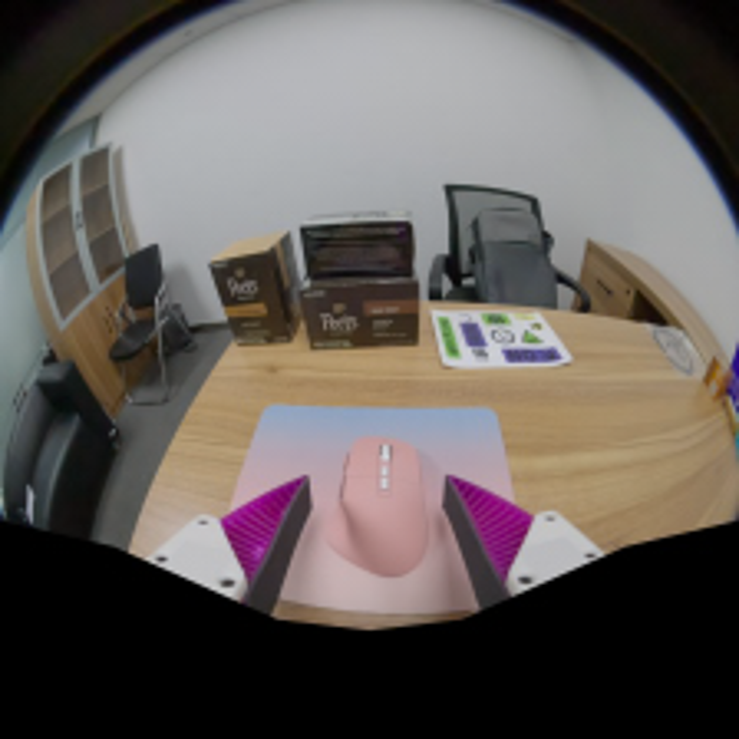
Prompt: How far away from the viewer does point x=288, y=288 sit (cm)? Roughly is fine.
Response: Close to 40 centimeters.

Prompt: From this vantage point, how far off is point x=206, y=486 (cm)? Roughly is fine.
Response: Approximately 25 centimeters.

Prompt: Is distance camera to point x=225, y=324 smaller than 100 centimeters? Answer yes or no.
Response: No

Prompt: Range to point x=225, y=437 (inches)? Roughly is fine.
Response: That's 12 inches.

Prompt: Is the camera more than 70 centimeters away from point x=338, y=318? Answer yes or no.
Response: No

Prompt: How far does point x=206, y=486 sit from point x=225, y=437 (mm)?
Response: Somewhere around 67 millimeters.

